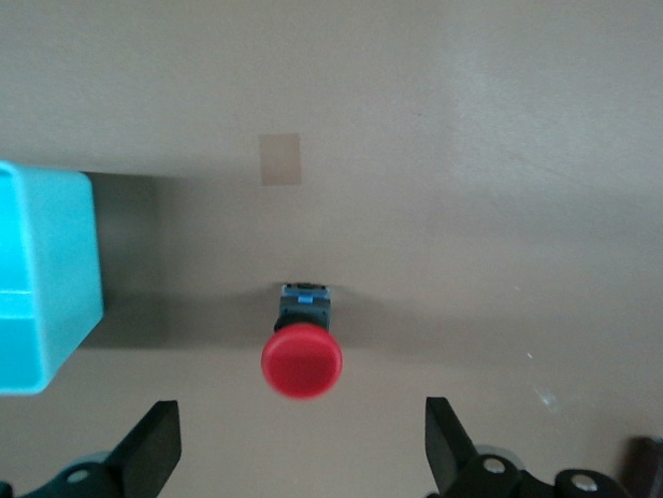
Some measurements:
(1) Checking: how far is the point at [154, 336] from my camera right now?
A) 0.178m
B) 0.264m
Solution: B) 0.264m
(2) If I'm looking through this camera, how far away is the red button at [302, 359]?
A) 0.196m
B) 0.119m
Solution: A) 0.196m
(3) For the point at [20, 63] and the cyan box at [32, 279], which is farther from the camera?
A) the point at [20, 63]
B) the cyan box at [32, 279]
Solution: A) the point at [20, 63]
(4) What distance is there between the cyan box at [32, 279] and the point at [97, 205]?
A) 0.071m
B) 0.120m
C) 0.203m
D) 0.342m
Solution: A) 0.071m
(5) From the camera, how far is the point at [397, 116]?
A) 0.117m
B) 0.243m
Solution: B) 0.243m
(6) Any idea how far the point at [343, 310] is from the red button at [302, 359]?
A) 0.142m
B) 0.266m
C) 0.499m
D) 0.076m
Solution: D) 0.076m
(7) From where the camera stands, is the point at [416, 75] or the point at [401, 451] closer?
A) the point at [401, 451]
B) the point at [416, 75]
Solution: B) the point at [416, 75]
